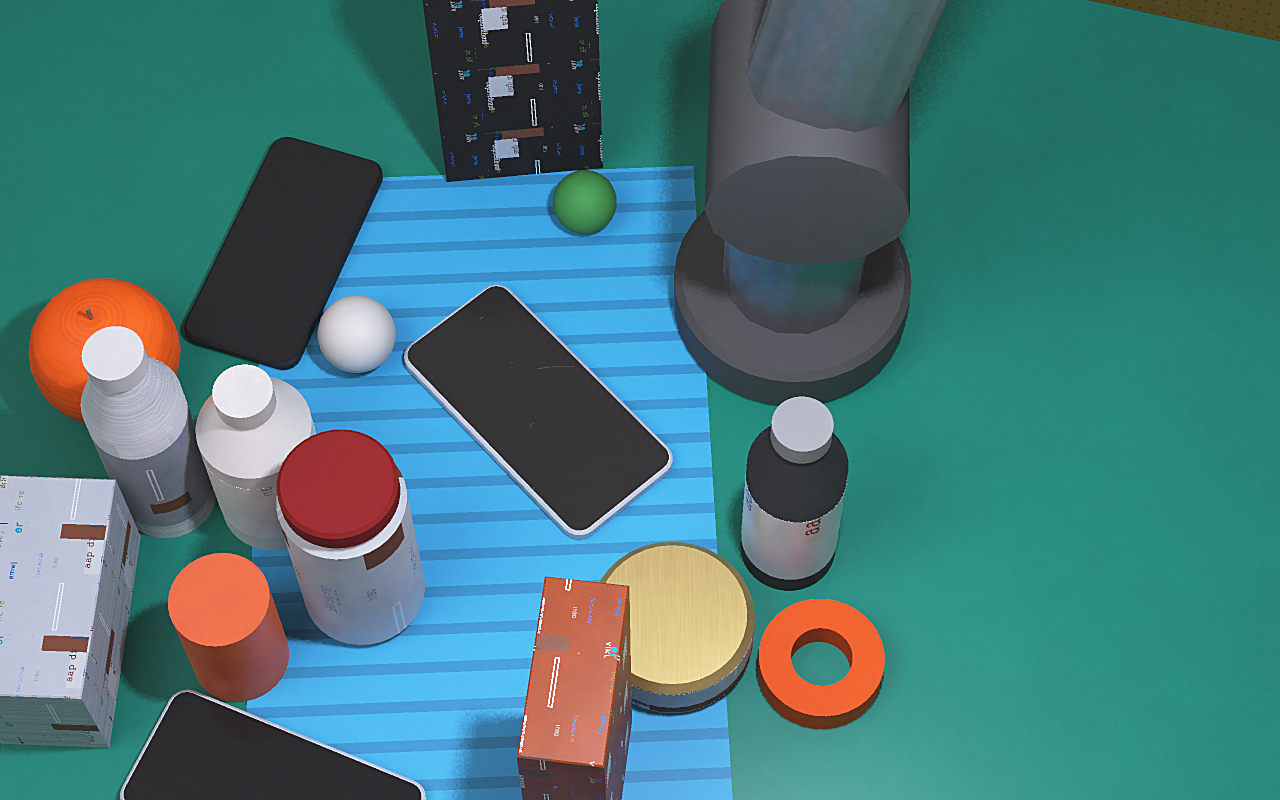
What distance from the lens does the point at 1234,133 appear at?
1443mm

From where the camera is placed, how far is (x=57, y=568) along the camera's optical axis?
48.71 inches

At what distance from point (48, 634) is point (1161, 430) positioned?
0.603 m

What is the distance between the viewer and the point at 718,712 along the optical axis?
1275 millimetres

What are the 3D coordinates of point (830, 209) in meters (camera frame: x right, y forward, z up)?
(0.093, 1.197, 0.093)

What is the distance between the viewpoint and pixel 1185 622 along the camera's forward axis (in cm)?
129.9

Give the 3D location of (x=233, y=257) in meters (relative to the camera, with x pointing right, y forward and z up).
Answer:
(-0.230, 1.395, 0.081)

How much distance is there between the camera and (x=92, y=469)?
1.343 metres

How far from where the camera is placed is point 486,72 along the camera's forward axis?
1336mm

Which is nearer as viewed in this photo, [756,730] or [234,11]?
[756,730]

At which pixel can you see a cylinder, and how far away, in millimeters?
(229, 626), 1216 millimeters

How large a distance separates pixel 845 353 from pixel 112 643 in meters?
0.417

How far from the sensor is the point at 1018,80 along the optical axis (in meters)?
1.461

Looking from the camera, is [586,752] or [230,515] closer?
[586,752]

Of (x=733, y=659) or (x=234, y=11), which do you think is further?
(x=234, y=11)

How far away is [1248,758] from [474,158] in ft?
1.768

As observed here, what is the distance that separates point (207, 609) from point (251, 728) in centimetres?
7.9

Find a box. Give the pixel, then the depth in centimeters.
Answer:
(578,694), 109.1 centimeters

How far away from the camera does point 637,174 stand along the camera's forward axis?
1.430 m
